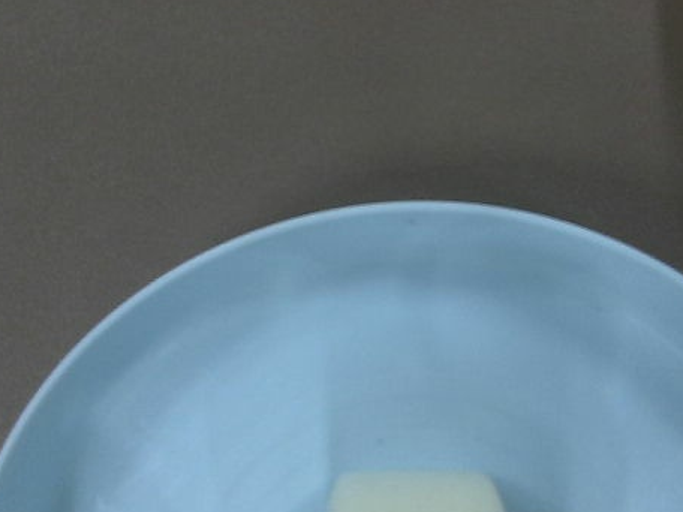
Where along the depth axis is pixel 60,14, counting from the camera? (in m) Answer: 0.157
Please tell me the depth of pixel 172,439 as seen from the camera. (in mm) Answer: 153
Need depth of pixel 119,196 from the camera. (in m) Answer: 0.158
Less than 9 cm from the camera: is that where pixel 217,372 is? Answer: no
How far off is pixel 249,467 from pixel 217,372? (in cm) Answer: 2.3
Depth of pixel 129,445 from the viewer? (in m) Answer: 0.152
